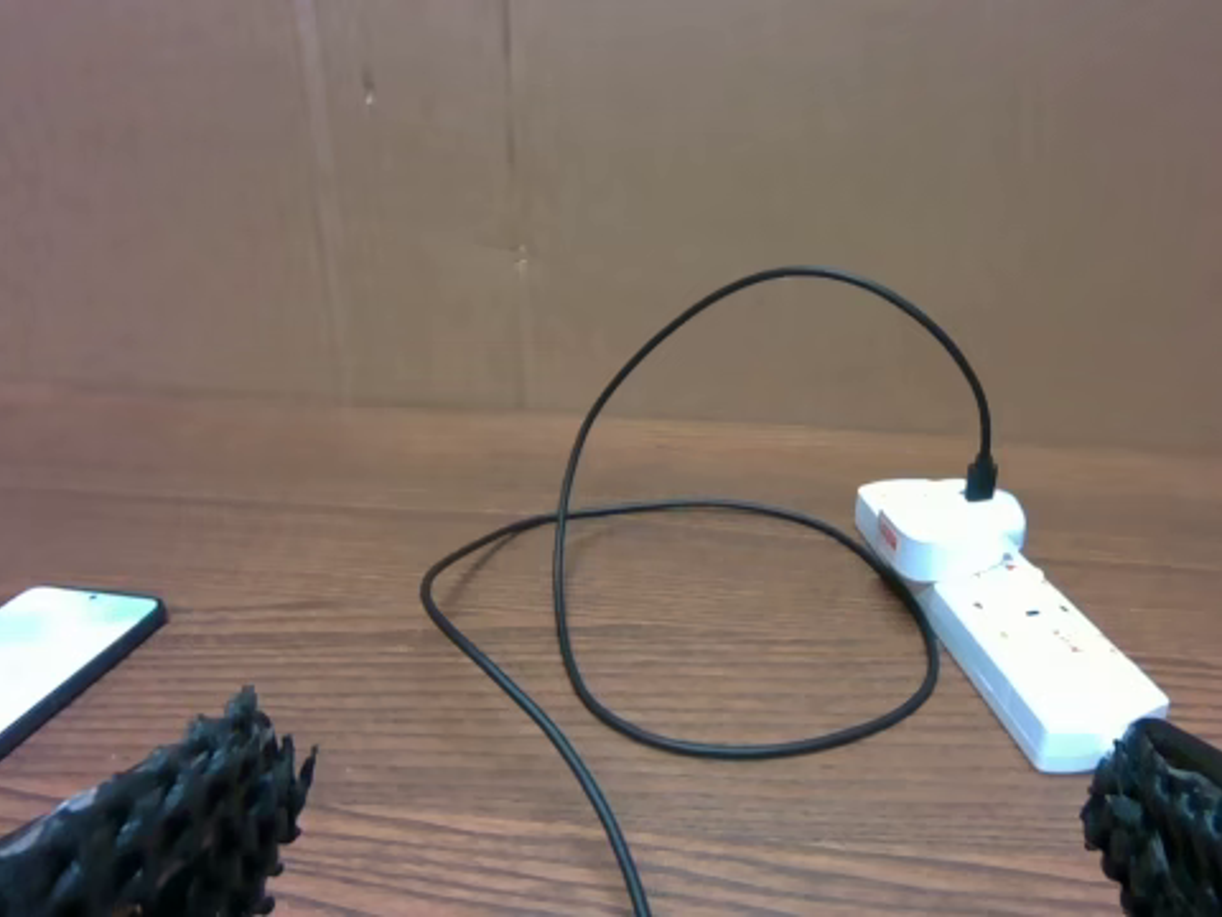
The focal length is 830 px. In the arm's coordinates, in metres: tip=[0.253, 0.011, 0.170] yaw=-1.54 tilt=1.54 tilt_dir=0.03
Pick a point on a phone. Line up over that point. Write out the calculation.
Phone: pixel (19, 663)
Spot straight below the gripper: below the picture
Offset right in the picture: about -0.297 m
Offset up in the picture: about 0.205 m
Picture right, in the arm's axes = (cos(yaw), sin(yaw)) = (cos(-1.54), sin(-1.54)) = (0.031, -1.000)
Picture up, in the arm's axes = (-sin(yaw), cos(yaw)) = (1.000, 0.031)
Move = offset right * picture right + offset up * picture up = -0.297 * (0.031, -1.000) + 0.205 * (1.000, 0.031) = (0.196, 0.303) m
Goal = tip + move = (0.253, 0.011) + (0.196, 0.303) = (0.449, 0.314) m
Length of the move = sqrt(0.196^2 + 0.303^2) = 0.361 m
Already lined up (within 0.02 m)? 0.361 >= 0.02, so no
